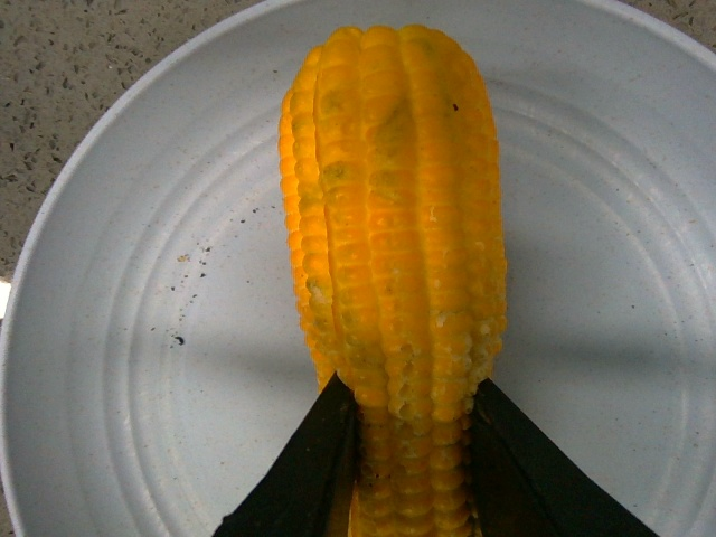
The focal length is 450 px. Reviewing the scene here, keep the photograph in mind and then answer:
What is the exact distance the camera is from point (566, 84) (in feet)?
0.381

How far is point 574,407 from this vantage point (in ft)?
0.425

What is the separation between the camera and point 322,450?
2.81 inches

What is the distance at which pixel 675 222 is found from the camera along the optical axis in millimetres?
122

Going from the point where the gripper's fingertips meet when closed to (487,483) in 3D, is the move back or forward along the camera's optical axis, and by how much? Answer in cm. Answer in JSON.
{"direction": "back", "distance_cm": 2.1}

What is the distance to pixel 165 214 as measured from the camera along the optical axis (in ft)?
0.417

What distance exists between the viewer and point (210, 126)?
0.392ft

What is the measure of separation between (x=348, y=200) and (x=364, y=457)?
4.8 centimetres

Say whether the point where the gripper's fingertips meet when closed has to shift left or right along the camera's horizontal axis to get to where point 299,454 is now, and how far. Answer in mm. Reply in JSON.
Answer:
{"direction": "left", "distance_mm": 17}

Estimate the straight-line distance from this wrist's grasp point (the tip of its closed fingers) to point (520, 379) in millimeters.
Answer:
51

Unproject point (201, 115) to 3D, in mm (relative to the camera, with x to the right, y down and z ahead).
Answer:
(-41, -42, 117)

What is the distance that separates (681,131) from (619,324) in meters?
0.054

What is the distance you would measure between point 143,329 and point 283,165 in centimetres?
7.5

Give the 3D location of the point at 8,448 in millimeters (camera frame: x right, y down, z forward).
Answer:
(-91, 46, 115)

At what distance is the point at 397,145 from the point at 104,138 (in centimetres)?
7.8

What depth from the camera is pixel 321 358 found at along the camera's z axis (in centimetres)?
9.1

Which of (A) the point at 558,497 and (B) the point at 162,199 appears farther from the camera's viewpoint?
(B) the point at 162,199

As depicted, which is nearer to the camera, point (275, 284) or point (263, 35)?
point (263, 35)

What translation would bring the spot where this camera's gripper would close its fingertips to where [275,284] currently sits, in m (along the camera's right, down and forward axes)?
(-0.033, -0.019, 0.033)

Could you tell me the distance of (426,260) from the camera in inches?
3.02

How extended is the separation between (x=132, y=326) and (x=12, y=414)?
0.116 ft

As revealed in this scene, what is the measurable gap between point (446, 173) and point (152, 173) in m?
0.084

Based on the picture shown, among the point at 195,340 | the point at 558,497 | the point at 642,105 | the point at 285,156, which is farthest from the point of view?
the point at 195,340

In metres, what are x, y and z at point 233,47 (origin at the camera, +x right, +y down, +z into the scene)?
(-0.031, -0.055, 0.108)

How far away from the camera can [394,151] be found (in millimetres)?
75

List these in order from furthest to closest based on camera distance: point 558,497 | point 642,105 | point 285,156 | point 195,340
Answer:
point 195,340 → point 642,105 → point 285,156 → point 558,497

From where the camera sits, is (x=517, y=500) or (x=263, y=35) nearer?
(x=517, y=500)
